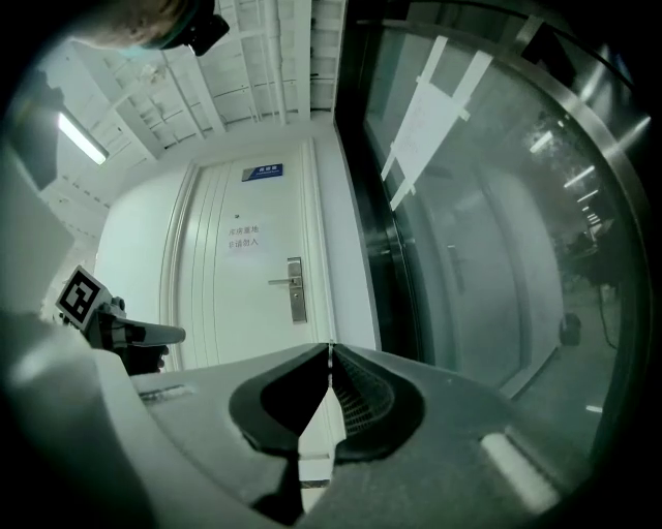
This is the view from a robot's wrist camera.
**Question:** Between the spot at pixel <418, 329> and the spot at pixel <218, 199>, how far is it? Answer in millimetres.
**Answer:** Approx. 1341 mm.

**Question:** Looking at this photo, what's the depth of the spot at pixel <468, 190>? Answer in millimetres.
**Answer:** Approx. 294 mm.

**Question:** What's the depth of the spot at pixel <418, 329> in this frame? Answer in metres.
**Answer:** Approx. 0.559 m.

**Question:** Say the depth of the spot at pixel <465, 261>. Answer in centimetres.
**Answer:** Approx. 33.8 cm.

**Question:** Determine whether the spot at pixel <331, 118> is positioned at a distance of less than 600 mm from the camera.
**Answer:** No.

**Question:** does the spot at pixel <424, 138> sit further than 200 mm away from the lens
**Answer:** Yes.

